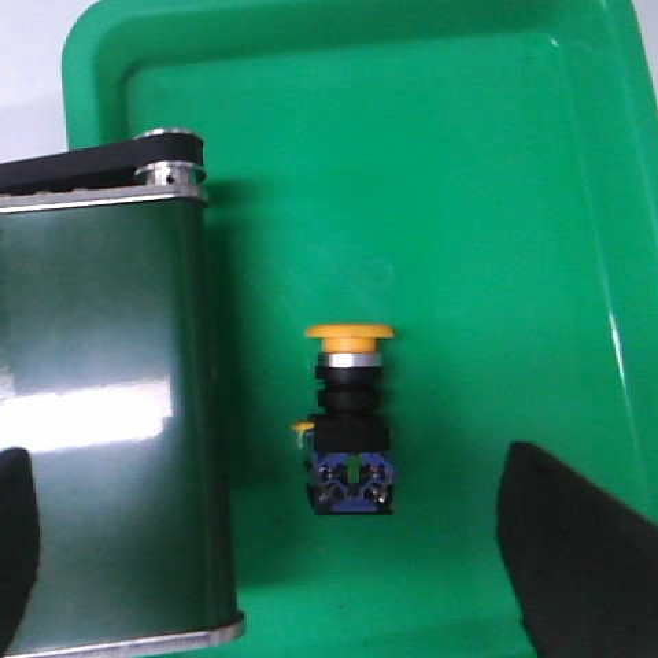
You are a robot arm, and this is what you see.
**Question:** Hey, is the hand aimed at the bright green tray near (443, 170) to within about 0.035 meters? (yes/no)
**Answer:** No

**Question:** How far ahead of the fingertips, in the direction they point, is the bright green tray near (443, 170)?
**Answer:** 23.6 centimeters.

